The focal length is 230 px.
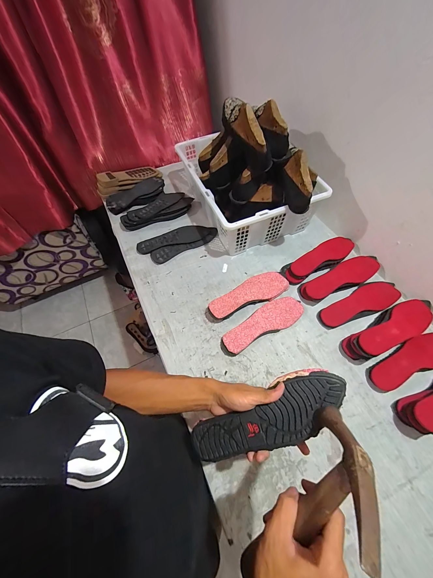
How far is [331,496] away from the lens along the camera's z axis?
0.749 feet

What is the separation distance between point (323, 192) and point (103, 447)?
749 mm

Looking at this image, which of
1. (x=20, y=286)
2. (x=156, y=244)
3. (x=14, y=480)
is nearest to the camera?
(x=14, y=480)

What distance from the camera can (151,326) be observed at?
64.3 centimetres

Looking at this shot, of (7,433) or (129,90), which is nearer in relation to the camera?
(7,433)

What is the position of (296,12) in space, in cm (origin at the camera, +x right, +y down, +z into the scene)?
(31.5, -109.1, 91.8)

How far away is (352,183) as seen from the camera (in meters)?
0.664

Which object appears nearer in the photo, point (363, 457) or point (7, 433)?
point (7, 433)

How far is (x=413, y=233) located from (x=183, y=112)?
988 mm

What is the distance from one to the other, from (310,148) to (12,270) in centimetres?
143.7

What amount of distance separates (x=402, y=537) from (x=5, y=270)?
5.426 ft

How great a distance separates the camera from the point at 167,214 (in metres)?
0.853

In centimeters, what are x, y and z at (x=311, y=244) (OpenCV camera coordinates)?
(32.0, -14.8, 78.0)

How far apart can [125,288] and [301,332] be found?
1.189 metres

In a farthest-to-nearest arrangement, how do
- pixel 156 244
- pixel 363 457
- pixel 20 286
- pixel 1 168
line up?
pixel 20 286
pixel 1 168
pixel 156 244
pixel 363 457

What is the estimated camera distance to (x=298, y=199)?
61.1 centimetres

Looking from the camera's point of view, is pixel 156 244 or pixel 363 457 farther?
pixel 156 244

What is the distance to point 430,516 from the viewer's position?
16.76 inches

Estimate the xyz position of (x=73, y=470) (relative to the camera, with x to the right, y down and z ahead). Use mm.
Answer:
(-109, 138, 177)

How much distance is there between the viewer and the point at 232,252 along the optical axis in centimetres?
76.9

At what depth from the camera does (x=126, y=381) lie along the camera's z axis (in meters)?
0.388

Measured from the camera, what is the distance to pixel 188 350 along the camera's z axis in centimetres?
60.7

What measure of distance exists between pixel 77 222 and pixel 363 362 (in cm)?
133.9
